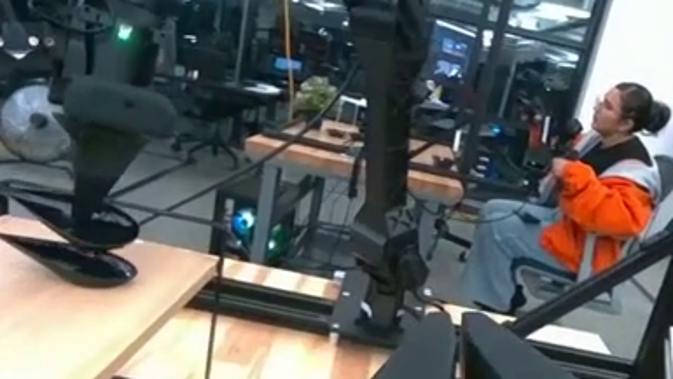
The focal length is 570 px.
Prompt: I wonder if pixel 506,275 is further away from the camera than pixel 448,343.
Options: Yes | No
Response: Yes

Prompt: Given 2 meters, is pixel 263,337 nearer the camera than that?
Options: No | Yes
Response: Yes

Prompt: Pixel 549,240: more than 0.9 meters from the lens or not?
Options: Yes | No
Response: Yes

Prompt: Could you estimate how far pixel 420,41 is from the camera?
Options: 0.3 meters | 0.6 meters
Response: 0.6 meters

